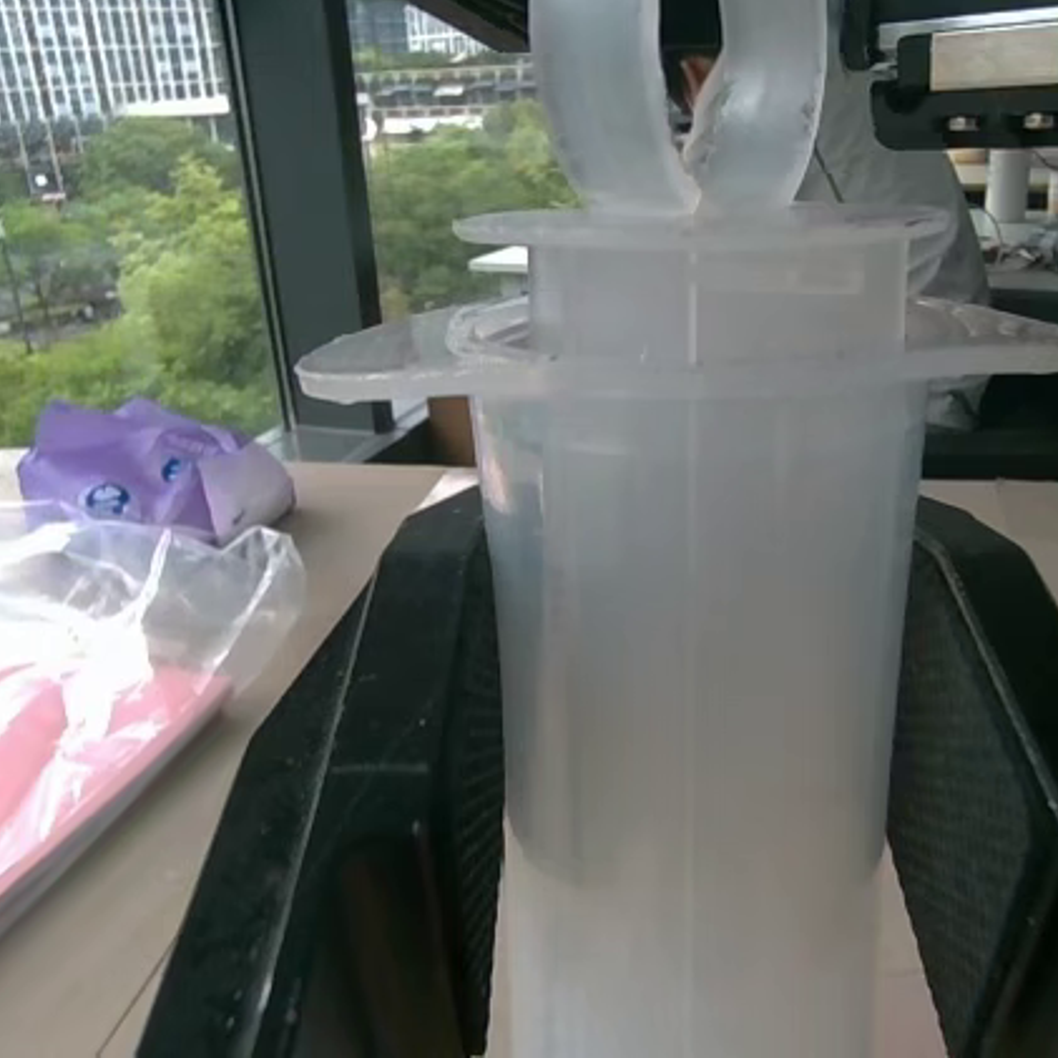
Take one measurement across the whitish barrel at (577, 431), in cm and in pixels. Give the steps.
Real size ≈ 5.4 cm
Edges: (316, 351), (911, 535)
Size in pixels = √((911 - 316)² + (535 - 351)²) = 623 px
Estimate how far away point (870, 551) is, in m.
0.075
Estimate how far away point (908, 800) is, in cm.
8.2
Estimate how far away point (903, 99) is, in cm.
12.2
